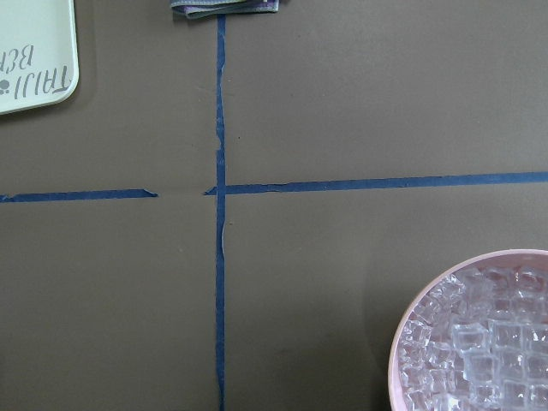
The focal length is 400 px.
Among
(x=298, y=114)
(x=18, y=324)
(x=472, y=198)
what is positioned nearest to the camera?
(x=472, y=198)

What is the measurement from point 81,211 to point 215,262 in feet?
0.567

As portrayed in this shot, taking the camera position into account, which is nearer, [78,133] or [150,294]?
[150,294]

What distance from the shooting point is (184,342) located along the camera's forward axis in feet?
1.410

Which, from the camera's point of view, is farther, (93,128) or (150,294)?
(93,128)

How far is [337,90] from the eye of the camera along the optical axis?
0.427 meters

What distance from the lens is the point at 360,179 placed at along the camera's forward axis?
41.5cm

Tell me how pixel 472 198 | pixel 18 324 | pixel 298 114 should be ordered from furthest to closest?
1. pixel 18 324
2. pixel 298 114
3. pixel 472 198

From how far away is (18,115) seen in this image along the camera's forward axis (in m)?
0.489

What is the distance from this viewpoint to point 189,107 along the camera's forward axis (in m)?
0.453

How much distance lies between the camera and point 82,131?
0.473m

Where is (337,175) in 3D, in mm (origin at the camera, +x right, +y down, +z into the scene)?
(66, -30, 419)

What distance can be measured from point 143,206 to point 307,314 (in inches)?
8.63

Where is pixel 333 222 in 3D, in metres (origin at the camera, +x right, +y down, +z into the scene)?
(0.061, 0.019, 0.416)

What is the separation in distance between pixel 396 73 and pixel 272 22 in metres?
0.149

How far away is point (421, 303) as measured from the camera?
33.9cm

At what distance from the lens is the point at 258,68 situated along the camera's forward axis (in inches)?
17.47

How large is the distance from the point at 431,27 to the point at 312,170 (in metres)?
0.195

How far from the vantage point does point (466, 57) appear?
408 mm

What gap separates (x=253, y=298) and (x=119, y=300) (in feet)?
0.505

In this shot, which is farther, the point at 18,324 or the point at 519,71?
the point at 18,324

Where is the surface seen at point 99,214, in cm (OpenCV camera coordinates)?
(-20.3, 1.2, 46.0)

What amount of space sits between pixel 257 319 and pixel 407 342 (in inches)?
6.02
